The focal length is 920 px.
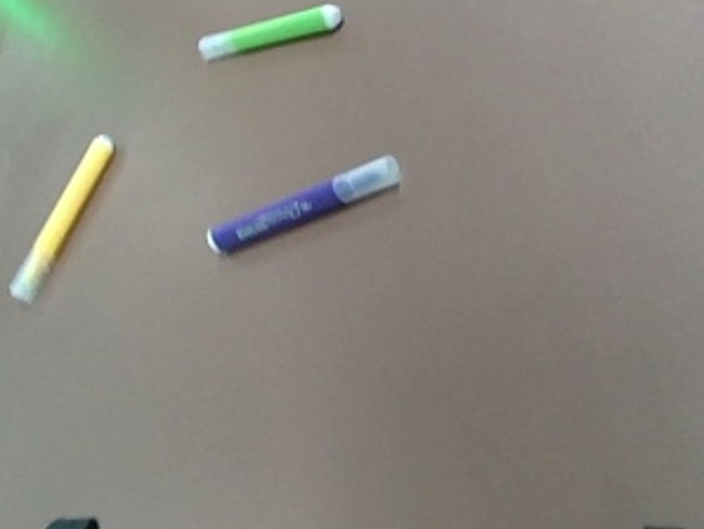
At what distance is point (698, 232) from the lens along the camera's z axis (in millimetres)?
363

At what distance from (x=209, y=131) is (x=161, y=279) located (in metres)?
0.115

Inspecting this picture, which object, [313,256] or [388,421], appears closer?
[388,421]

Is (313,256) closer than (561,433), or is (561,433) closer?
(561,433)

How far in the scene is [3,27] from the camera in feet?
3.263

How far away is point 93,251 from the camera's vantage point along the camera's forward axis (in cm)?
65.6

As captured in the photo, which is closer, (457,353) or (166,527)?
(457,353)

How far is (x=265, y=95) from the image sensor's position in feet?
2.013

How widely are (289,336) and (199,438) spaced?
0.072m

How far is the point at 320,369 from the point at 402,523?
99 mm

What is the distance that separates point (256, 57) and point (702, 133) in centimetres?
35.2

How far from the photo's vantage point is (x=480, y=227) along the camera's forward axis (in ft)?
1.438

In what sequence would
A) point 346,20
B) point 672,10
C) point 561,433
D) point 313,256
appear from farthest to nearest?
point 346,20, point 313,256, point 672,10, point 561,433

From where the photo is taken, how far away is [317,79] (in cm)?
58.5

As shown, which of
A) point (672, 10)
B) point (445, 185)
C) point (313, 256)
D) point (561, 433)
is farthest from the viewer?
point (313, 256)

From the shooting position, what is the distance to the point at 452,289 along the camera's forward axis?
0.432 meters

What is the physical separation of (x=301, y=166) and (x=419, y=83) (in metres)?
0.088

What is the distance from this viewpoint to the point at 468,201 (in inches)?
17.77

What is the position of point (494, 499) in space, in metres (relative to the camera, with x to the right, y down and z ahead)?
(0.058, 0.094, 0.368)

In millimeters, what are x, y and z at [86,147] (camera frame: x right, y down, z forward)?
(-208, -93, 739)

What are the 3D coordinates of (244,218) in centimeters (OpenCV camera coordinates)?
(-6.2, -2.7, 54.3)

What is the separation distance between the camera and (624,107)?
1.363 feet

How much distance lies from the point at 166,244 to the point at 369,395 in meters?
0.223
